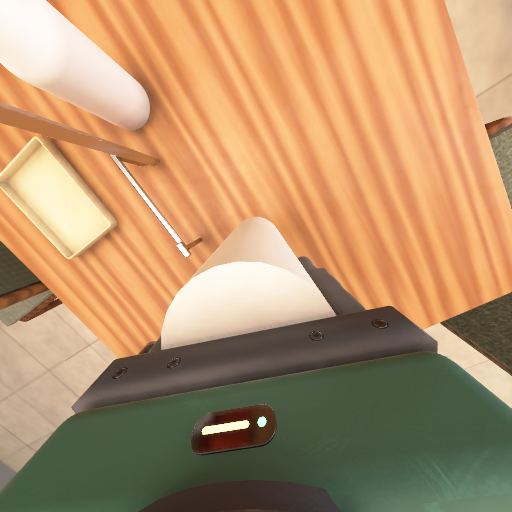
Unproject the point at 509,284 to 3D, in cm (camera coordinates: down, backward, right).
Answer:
(5.4, -35.9, 47.7)

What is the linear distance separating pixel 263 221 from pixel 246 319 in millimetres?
165

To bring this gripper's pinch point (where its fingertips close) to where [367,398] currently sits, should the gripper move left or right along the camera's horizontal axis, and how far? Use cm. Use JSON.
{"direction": "right", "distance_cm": 2.2}

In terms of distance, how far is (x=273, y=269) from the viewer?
0.068m

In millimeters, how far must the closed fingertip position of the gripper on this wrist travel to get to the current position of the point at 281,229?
192

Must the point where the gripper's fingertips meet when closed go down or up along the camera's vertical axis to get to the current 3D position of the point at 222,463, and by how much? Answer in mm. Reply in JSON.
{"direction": "down", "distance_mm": 19}

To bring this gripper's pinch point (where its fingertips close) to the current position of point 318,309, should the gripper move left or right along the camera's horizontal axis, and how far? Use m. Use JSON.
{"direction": "right", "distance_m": 0.021}

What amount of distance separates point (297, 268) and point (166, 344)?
6.2 cm

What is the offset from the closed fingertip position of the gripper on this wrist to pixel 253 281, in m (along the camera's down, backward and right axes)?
(-0.012, 0.115, -0.003)

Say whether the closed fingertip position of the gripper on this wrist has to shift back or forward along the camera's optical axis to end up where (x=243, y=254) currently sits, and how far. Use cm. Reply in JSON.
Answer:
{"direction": "back", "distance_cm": 10.8}

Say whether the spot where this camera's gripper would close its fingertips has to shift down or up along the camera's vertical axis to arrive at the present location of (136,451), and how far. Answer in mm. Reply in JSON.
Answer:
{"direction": "down", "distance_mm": 22}

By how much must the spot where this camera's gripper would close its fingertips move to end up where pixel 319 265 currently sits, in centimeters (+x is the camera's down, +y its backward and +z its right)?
(-0.3, -18.8, 12.2)

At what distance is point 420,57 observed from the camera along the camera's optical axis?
273mm

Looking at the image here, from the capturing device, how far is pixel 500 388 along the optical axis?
4.291 feet

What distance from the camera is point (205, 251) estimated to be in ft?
1.244

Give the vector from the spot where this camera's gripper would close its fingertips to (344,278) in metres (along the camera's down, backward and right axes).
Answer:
(0.023, -0.192, 0.172)

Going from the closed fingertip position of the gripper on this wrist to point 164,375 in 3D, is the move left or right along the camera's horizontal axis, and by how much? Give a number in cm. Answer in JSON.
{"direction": "left", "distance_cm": 3.3}

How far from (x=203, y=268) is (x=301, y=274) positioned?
39mm

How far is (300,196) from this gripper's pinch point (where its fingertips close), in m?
0.213

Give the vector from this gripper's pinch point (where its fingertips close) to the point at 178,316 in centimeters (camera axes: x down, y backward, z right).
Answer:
(0.2, 11.1, -3.2)
